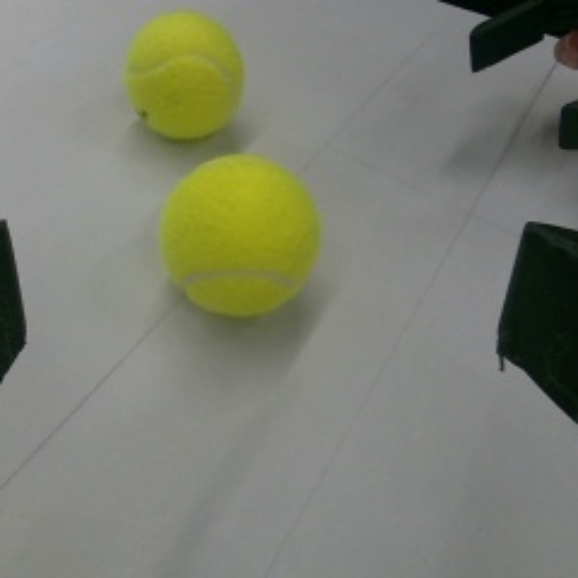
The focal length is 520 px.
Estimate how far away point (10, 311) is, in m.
0.09
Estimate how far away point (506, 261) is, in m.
0.27
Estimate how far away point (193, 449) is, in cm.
19.7
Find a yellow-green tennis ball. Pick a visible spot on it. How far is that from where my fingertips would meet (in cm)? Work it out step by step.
Where the fingertips would meet: at (251, 266), depth ≈ 10.8 cm
Yellow-green tennis ball: at (184, 63), depth ≈ 26.3 cm
Ahead = object depth - fingertip depth = 26.3 - 10.8 = 15.5 cm
Right of the fingertips ≈ -2.7 cm
Down from the fingertips ≈ -10.9 cm
Straight-line distance = √(ahead² + right² + down²) = √(15.5² + (-2.7)² + (-10.9)²) = 19.1 cm
